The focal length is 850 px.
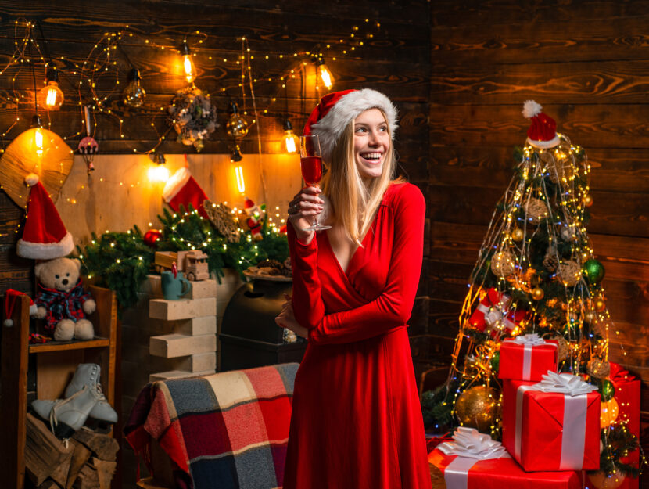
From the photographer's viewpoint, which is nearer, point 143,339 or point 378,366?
point 378,366

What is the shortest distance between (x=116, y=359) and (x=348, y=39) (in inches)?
83.8

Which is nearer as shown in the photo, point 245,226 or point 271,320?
point 271,320

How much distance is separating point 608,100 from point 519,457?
1.95m

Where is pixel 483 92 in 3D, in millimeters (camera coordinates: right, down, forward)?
(881, -839, 4707)

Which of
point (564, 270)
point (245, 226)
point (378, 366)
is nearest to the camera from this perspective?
point (378, 366)

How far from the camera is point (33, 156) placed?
12.1 feet

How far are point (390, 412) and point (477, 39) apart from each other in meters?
3.29

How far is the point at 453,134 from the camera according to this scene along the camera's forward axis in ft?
16.0

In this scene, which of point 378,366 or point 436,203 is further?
point 436,203

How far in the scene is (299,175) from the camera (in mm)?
4680

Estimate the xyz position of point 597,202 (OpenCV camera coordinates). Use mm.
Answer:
(1352, -209, 4219)

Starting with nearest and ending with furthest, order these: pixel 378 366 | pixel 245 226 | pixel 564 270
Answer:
pixel 378 366
pixel 564 270
pixel 245 226

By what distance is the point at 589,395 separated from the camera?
3092mm

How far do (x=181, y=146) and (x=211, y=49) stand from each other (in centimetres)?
52

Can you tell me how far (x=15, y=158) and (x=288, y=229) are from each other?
2113mm

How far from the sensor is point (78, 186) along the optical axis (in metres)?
3.96

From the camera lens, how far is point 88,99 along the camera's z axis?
12.7ft

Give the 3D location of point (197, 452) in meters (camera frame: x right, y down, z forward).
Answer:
(-0.36, 0.59, 2.40)

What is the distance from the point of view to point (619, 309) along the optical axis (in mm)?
4141

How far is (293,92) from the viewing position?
4.57m

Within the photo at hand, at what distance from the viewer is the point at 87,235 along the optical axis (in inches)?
158

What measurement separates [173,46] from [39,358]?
160 centimetres
